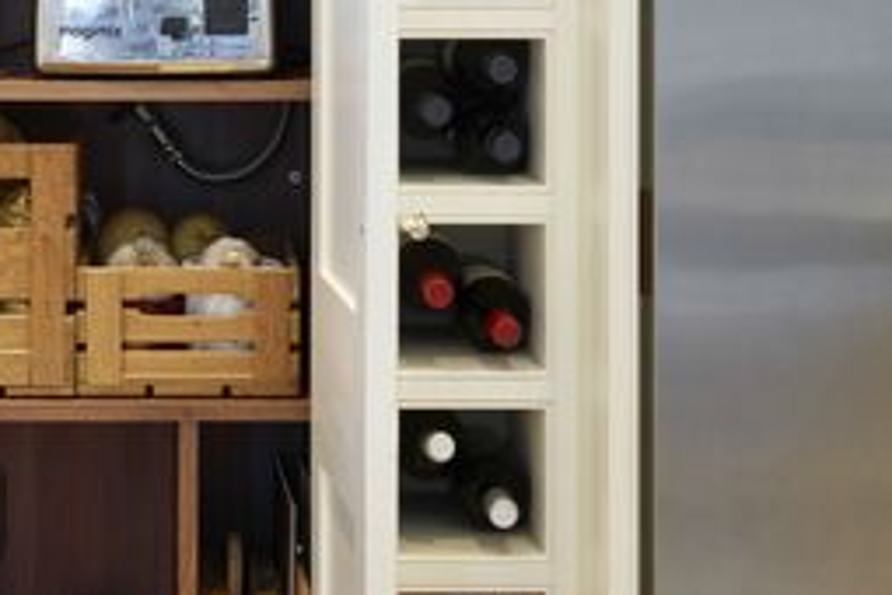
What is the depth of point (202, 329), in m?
2.896
